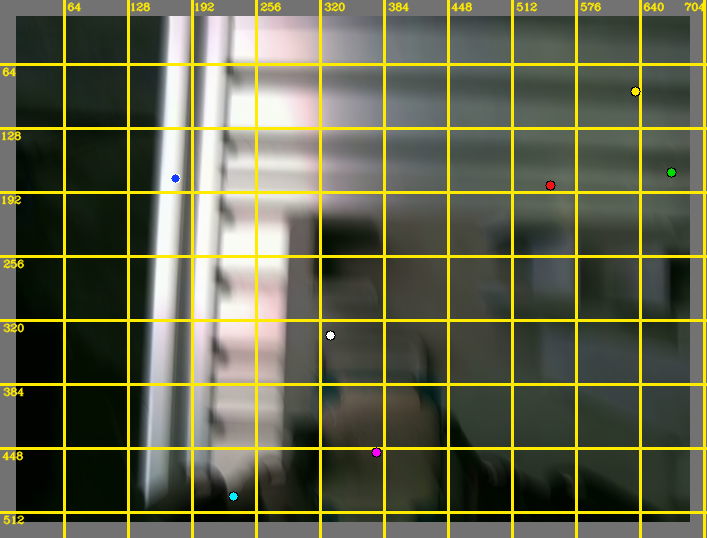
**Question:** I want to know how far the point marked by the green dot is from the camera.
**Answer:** The depth of the point marked by the green dot is 0.241m.

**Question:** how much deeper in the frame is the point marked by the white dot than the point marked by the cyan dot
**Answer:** From the viewpoint, the point marked by the white dot is farther than the point marked by the cyan dot by approximately 0.123m.

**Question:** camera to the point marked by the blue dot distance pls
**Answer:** In this image, the depth of the point marked by the blue dot is roughly 0.237m.

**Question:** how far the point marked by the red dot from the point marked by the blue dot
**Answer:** The point marked by the blue dot lies at a distance from the point marked by the red dot of about 0.215m.

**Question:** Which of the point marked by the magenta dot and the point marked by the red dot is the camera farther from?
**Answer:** Of the point marked by the magenta dot and the point marked by the red dot, the one sitting further away is the point marked by the red dot.

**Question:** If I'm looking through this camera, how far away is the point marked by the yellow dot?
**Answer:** The camera is separated from the point marked by the yellow dot by 0.243m.

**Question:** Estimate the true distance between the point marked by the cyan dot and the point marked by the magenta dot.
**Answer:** The point marked by the cyan dot and the point marked by the magenta dot sit about 0.057m from each other.

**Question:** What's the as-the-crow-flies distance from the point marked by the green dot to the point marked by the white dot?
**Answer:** The point marked by the white dot lies at a distance from the point marked by the green dot of about 0.219m.

